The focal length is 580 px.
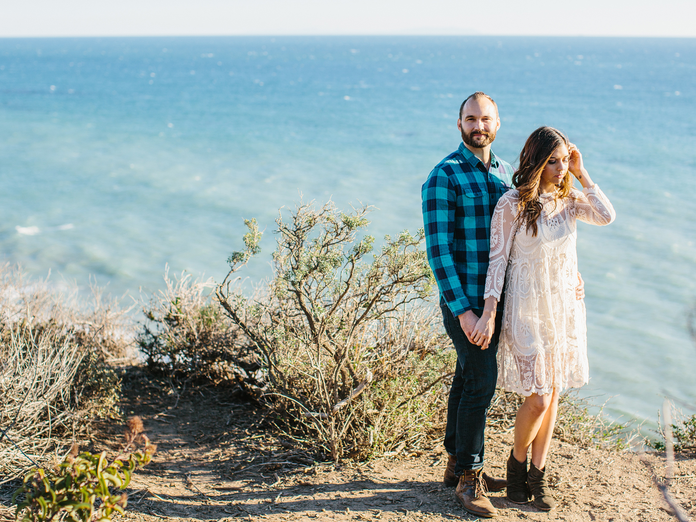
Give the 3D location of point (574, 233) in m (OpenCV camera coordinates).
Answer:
(1.16, -0.14, 2.95)

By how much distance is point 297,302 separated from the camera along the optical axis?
3751 mm

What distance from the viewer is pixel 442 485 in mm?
3259

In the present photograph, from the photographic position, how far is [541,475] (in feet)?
10.1

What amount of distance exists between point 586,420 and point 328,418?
6.74 ft

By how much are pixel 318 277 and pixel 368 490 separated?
1230 millimetres

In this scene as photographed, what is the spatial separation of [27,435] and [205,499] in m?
1.18

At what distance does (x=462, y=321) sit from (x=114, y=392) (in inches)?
102

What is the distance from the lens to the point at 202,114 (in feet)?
119

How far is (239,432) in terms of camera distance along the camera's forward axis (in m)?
4.07

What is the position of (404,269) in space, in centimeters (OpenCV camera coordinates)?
(34, 5, 345)

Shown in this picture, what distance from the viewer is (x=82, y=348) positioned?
13.6ft

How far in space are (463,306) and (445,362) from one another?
936 mm

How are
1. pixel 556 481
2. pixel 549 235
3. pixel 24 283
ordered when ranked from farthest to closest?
pixel 24 283 → pixel 556 481 → pixel 549 235

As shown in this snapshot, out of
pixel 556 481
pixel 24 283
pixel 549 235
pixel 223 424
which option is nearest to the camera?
pixel 549 235

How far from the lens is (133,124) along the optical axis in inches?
1250

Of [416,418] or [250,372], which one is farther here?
[250,372]

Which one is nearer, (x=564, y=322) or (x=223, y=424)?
(x=564, y=322)

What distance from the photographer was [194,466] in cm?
365

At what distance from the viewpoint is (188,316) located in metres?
4.64

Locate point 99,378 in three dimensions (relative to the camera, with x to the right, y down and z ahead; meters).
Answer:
(-1.74, 0.82, 4.03)

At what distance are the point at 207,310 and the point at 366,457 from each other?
1956 millimetres

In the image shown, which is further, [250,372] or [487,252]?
[250,372]
